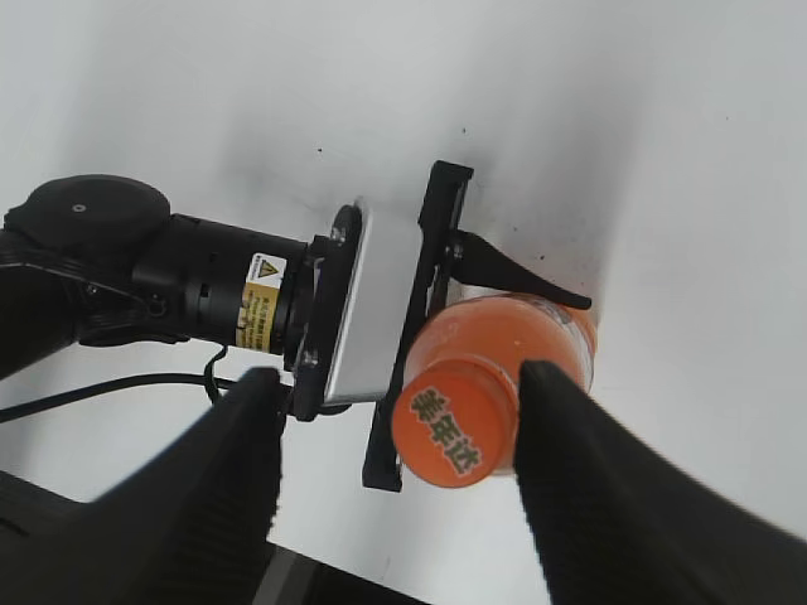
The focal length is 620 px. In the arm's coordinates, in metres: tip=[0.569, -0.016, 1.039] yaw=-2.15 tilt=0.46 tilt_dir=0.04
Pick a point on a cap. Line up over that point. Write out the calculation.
Cap: at (454, 426)
Where the gripper would land: (434, 375)
Gap right in the image ≈ 0.005 m
Gap up in the image ≈ -0.012 m
Image right, in the arm's axes = (cos(yaw), sin(yaw)) = (cos(-2.15), sin(-2.15)) = (-0.547, -0.837)
Image up, in the arm's axes = (-sin(yaw), cos(yaw)) = (0.837, -0.547)
Move = gap right * image right + gap up * image up = 0.005 * (-0.547, -0.837) + (-0.012) * (0.837, -0.547) = (-0.013, 0.002) m
Goal = tip + move = (0.569, -0.016) + (-0.013, 0.002) = (0.556, -0.014) m
Length of the move = sqrt((-0.013)^2 + 0.002^2) = 0.013 m
Already lined up (within 0.02 m)? 0.013 < 0.02, so yes
